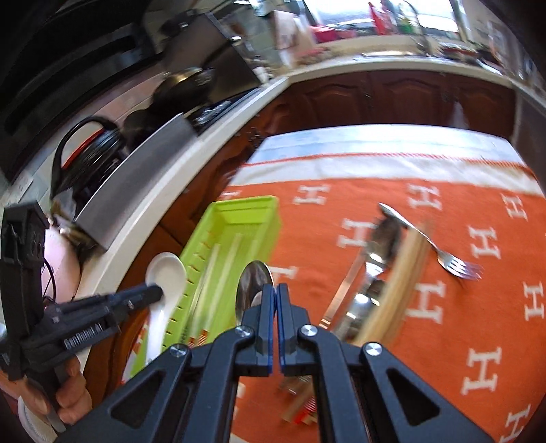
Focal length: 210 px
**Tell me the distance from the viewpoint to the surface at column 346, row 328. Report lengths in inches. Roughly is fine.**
7 inches

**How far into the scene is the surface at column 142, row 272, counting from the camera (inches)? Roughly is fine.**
14 inches

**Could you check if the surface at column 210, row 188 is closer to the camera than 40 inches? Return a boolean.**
True

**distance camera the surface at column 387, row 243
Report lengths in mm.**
200 millimeters

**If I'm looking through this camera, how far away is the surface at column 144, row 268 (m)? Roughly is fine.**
0.35 meters

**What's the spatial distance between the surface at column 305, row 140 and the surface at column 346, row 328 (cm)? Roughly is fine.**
42 centimeters

